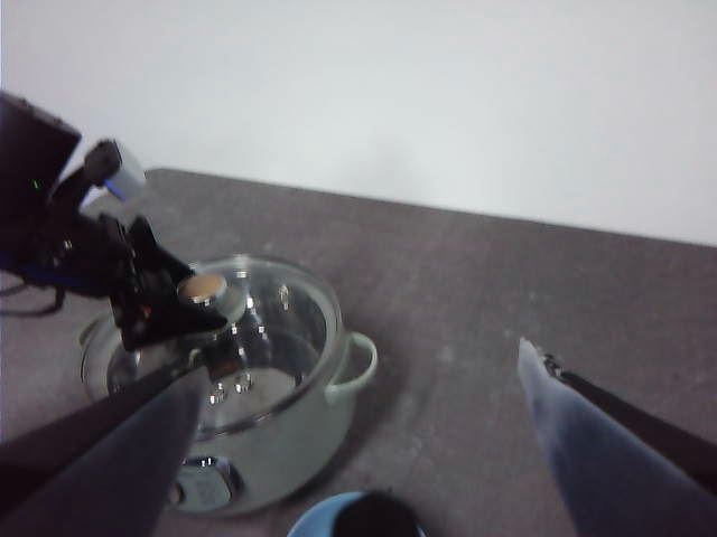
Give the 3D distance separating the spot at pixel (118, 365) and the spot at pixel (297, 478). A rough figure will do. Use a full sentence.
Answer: The actual distance between the spot at pixel (118, 365) and the spot at pixel (297, 478) is close to 19 centimetres.
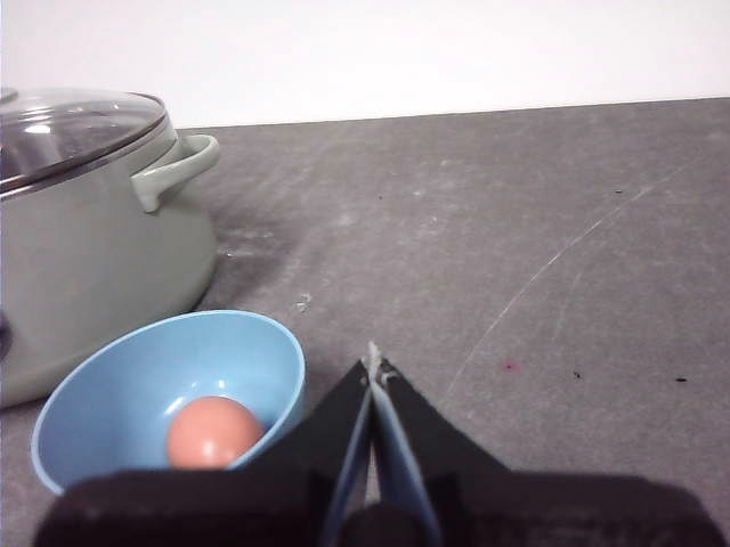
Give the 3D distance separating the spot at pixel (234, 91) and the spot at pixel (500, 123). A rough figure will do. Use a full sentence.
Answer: The actual distance between the spot at pixel (234, 91) and the spot at pixel (500, 123) is close to 41 centimetres.
